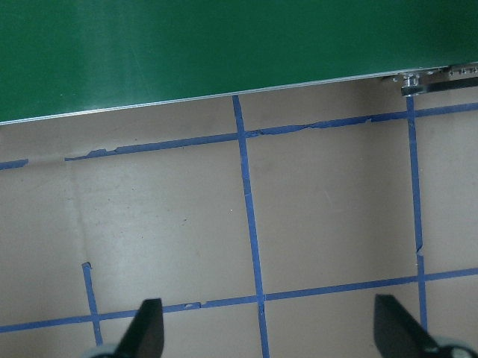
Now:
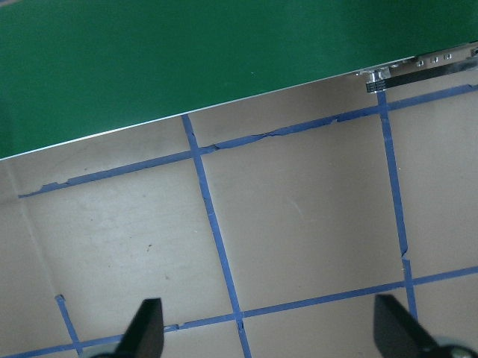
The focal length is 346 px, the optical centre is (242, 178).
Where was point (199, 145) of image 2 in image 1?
[246, 129]
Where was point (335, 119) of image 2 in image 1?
[369, 119]
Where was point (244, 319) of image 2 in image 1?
[266, 302]
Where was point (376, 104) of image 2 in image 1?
[406, 109]
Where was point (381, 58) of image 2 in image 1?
[421, 64]
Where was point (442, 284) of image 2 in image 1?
[451, 282]
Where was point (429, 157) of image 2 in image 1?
[446, 162]
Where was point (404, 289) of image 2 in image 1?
[416, 283]
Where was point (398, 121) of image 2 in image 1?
[422, 127]
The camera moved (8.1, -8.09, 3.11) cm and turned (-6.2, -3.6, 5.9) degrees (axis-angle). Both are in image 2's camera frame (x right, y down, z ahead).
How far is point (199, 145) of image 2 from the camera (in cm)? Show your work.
Same point in image 1: (246, 129)
Lens distortion: small
With the camera's turn undone = (246, 129) rotated by (6.2, 3.6, -5.9) degrees = (261, 89)
Parallax in x = 261 - 199 = 62 px
Pixels from centre = 261 - 242 = 19 px
Depth = (focal length * move right - pixels from centre * move ahead) / parallax = (346 * 8.1 - 19 * 3.11) / 62 = (2802.6 - 59.09) / 62 = 2743.51 / 62 = 44.3 cm
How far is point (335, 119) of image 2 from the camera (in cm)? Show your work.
Same point in image 1: (369, 119)
Lens distortion: small
With the camera's turn undone = (369, 119) rotated by (6.2, 3.6, -5.9) degrees = (389, 63)
Parallax in y = 63 - 119 = -56 px
Pixels from centre = 63 - 178 = -115 px
Depth = (focal length * move down - pixels from centre * move ahead) / parallax = (346 * (-8.09) - (-115) * 3.11) / (-56) = (-2799.14 - (-357.65)) / (-56) = -2441.49 / (-56) = 43.6 cm
